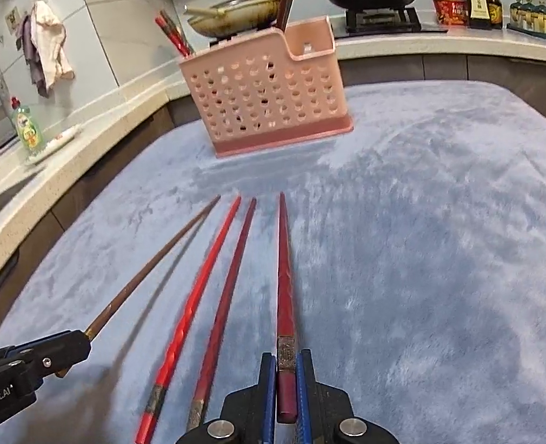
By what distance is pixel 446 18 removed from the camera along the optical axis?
0.926 metres

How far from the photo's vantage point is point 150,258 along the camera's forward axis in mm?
296

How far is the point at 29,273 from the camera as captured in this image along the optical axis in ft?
1.383

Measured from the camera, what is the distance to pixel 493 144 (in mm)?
295

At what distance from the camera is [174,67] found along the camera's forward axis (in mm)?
1157

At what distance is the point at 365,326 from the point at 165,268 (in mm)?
178

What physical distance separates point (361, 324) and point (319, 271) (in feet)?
0.173

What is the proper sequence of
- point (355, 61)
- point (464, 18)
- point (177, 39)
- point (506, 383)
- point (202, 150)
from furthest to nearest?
point (464, 18) > point (355, 61) > point (202, 150) > point (177, 39) > point (506, 383)

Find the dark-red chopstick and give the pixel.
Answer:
[285,273]

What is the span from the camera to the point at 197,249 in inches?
11.17

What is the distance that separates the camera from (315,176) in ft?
1.062

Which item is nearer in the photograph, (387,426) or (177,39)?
(387,426)

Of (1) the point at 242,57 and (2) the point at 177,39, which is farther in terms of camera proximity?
(2) the point at 177,39

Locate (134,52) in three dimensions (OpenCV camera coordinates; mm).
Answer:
(-449, -576, 937)

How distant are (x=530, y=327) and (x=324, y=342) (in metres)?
0.119

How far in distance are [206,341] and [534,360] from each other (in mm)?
192

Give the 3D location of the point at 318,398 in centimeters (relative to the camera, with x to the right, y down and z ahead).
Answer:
(1.2, 4.8, 8.3)

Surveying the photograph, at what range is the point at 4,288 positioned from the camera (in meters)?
0.367
